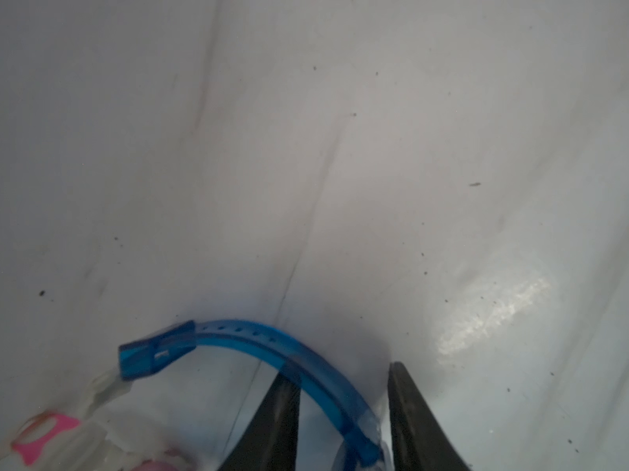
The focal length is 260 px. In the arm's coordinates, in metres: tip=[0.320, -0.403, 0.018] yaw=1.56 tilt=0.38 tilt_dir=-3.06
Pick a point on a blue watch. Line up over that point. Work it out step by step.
Blue watch: pixel (240, 332)
Going straight down, the gripper lands at: (352, 379)
Gap right in the image ≈ -0.039 m
Gap up in the image ≈ 0.017 m
Image right, in the arm's axes = (cos(yaw), sin(yaw)) = (cos(1.56), sin(1.56)) = (0.011, 1.000)
Image up, in the arm's axes = (-sin(yaw), cos(yaw)) = (-1.000, 0.011)
Move = gap right · image right + gap up · image up = -0.039 · (0.011, 1.000) + 0.017 · (-1.000, 0.011) = (-0.017, -0.039) m
Goal = tip + move = (0.320, -0.403) + (-0.017, -0.039) = (0.303, -0.442) m
Distance to move = √((-0.017)² + (-0.039)²) = 0.043 m
Already lined up (within 0.02 m)? 0.043 ≥ 0.02, so no
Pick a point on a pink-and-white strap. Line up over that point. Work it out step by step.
Pink-and-white strap: pixel (44, 434)
Going straight down, the gripper lands at: (352, 379)
Gap right in the image ≈ -0.117 m
Gap up in the image ≈ -0.021 m
Image right, in the arm's axes = (cos(yaw), sin(yaw)) = (cos(1.56), sin(1.56)) = (0.011, 1.000)
Image up, in the arm's axes = (-sin(yaw), cos(yaw)) = (-1.000, 0.011)
Move = gap right · image right + gap up · image up = -0.117 · (0.011, 1.000) + (-0.021) · (-1.000, 0.011) = (0.020, -0.117) m
Goal = tip + move = (0.320, -0.403) + (0.020, -0.117) = (0.340, -0.520) m
Distance to move = √(0.020² + (-0.117)²) = 0.119 m
Already lined up (within 0.02 m)? 0.119 ≥ 0.02, so no
